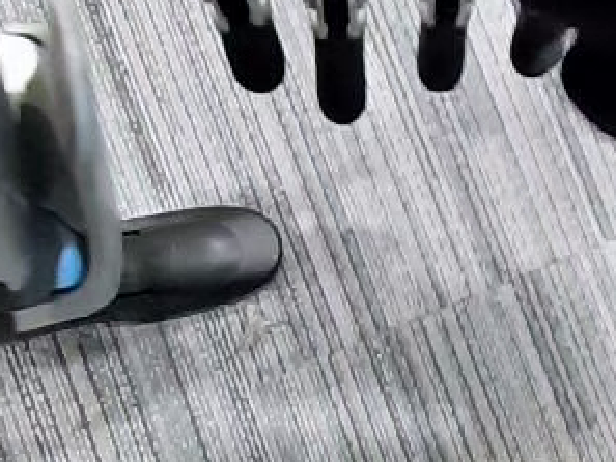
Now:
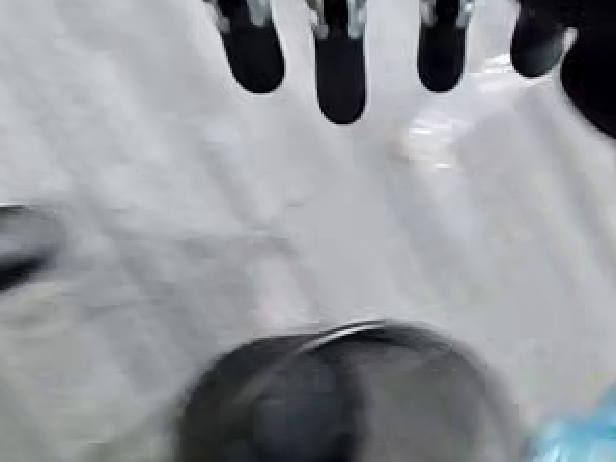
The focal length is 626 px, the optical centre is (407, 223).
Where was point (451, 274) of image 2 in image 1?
out of view
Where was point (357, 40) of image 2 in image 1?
on the gripper
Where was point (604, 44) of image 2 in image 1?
on the gripper
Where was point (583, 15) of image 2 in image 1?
on the gripper
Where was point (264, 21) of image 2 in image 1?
on the gripper
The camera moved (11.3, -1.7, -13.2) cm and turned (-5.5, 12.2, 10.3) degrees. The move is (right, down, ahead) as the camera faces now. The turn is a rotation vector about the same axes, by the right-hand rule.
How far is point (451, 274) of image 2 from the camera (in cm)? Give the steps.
Same point in image 1: out of view, so can't triangulate
Depth by eye ≈ 69.9 cm
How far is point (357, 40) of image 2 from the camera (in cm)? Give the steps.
Same point in image 1: it moves with the camera, so can't triangulate
Depth by eye ≈ 16.7 cm
